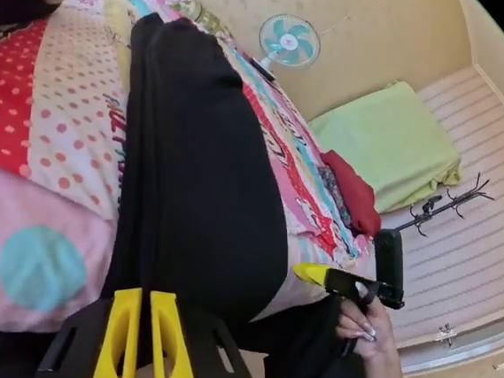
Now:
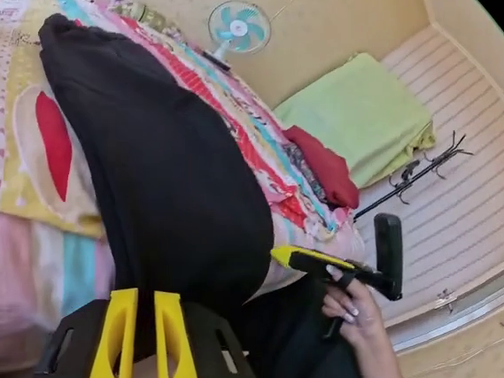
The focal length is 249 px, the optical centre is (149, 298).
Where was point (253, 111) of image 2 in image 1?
[295, 130]
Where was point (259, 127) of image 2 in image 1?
[300, 148]
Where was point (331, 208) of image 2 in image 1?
[354, 234]
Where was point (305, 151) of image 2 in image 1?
[338, 177]
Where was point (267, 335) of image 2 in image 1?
[288, 341]
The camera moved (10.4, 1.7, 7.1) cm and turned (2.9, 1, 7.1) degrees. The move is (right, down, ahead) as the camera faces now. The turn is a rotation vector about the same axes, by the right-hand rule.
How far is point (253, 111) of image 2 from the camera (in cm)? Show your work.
In image 1: (295, 130)
Lens distortion: too large to triangulate
Estimated depth ~ 86.2 cm
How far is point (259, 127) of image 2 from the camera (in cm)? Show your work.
In image 1: (300, 148)
Lens distortion: too large to triangulate
Estimated depth ~ 76.3 cm
